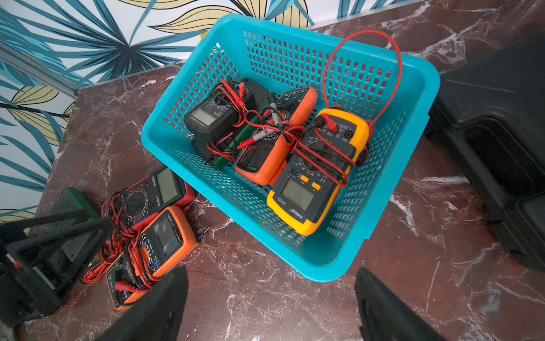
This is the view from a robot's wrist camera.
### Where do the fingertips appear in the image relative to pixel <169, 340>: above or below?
Above.

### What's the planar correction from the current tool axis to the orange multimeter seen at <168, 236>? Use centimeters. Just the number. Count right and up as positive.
(-16.6, -14.9)

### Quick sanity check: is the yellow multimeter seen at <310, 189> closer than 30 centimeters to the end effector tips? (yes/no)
Yes.

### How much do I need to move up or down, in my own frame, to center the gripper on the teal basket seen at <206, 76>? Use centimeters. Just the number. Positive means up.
7.0

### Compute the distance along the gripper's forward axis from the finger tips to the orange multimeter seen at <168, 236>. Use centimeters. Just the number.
17.4

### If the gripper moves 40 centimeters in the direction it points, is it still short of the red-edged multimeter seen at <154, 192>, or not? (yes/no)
No.

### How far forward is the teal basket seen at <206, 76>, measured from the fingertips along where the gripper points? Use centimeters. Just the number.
32.9

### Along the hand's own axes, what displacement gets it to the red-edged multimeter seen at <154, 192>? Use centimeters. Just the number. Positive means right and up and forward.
(-21.9, -11.4, 24.3)

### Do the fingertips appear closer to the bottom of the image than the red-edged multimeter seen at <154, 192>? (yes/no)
Yes.

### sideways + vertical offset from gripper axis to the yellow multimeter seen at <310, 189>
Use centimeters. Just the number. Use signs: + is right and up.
(4.8, -3.3)

